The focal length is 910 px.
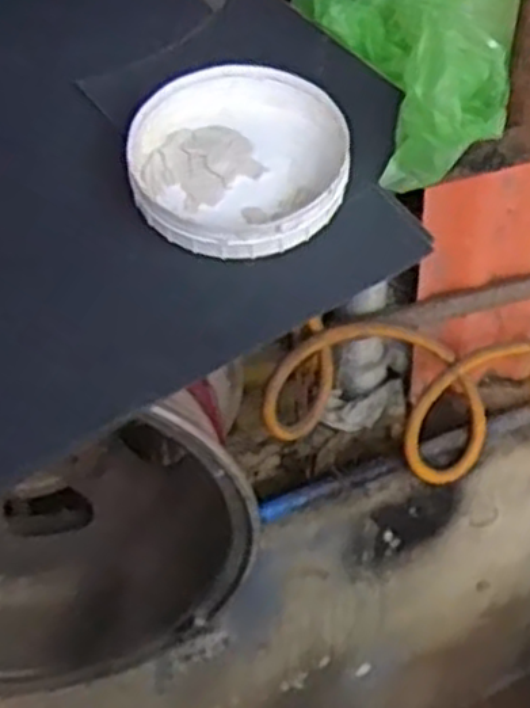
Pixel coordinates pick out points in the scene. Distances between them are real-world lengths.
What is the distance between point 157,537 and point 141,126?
1.598 feet

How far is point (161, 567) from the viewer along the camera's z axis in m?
0.804

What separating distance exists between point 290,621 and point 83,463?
479 millimetres

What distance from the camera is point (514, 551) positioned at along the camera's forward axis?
47.98 inches

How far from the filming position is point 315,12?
419 mm

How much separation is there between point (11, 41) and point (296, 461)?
65.2 cm

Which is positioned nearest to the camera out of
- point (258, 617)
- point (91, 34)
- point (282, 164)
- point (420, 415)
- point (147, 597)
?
point (282, 164)

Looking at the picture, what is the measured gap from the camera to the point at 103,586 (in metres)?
0.835

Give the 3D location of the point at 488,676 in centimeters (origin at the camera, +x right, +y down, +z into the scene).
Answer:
(35.9, 50.5, 153.2)

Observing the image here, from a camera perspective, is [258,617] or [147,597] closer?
[147,597]

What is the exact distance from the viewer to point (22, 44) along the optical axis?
1.455 ft

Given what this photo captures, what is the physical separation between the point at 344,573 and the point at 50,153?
803 millimetres

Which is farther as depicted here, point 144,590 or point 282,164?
point 144,590

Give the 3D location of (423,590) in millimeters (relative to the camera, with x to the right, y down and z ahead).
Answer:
(203, 294, 1208)

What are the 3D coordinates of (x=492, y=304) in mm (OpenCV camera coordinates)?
(245, -55, 968)

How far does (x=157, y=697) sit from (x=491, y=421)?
0.523 metres

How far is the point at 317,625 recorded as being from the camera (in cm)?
119.3

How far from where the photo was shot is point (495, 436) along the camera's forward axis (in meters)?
1.039

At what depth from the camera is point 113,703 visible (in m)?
1.147

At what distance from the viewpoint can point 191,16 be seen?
457 millimetres

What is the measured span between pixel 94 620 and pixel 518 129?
1.890 feet

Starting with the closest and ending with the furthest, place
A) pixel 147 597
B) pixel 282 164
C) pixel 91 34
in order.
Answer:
pixel 282 164 < pixel 91 34 < pixel 147 597

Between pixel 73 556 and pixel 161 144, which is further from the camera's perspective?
pixel 73 556
